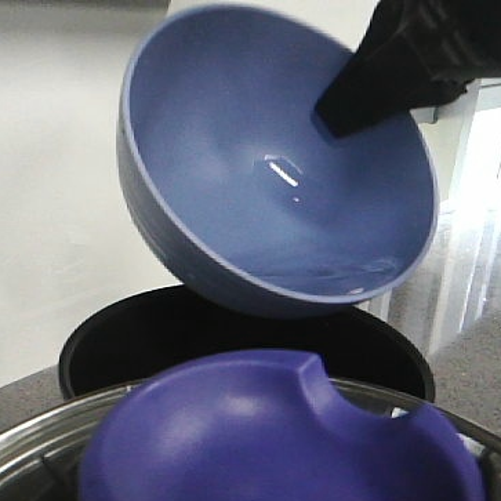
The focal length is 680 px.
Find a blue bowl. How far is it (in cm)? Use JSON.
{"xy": [282, 220], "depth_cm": 33.8}
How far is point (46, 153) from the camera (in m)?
0.485
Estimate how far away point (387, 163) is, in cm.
33.7
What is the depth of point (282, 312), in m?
0.285
